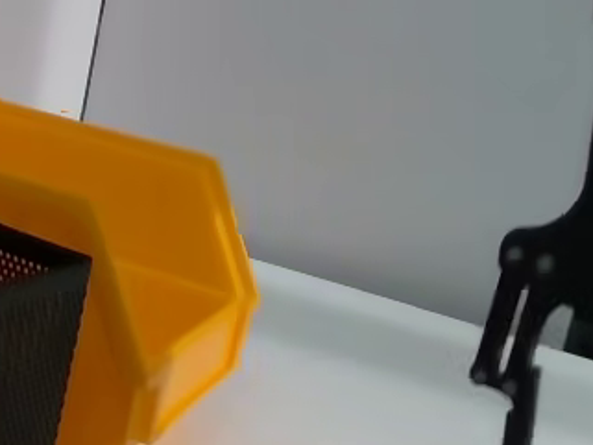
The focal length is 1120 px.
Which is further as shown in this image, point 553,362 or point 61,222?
point 553,362

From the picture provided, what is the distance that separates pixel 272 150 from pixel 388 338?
0.640 ft

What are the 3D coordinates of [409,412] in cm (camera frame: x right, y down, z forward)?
(6.0, 10.2, 61.0)

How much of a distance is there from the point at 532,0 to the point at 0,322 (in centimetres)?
55.6

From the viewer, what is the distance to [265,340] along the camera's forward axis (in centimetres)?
66.7

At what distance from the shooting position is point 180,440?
0.51 meters

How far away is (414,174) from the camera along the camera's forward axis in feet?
2.73

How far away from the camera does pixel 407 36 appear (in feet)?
2.66

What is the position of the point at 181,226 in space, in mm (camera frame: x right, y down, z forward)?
(-54, 2, 530)

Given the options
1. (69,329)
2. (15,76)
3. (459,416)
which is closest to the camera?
(69,329)

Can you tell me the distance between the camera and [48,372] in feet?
1.19

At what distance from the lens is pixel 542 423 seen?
25.25 inches

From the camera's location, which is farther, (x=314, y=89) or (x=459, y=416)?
(x=314, y=89)

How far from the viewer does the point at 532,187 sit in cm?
81.8

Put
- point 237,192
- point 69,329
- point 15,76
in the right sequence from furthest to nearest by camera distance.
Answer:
point 237,192 → point 15,76 → point 69,329

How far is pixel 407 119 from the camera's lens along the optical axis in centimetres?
82.5

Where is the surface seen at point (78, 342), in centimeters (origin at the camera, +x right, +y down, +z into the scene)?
(-7.9, 4.4, 40.8)

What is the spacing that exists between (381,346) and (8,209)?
0.35 metres

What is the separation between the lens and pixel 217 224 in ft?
1.73

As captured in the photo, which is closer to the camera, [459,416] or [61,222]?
[61,222]

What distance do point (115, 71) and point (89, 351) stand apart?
1.577 ft

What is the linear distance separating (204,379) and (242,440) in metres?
0.05

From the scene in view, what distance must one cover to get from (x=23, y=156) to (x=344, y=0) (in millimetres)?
342
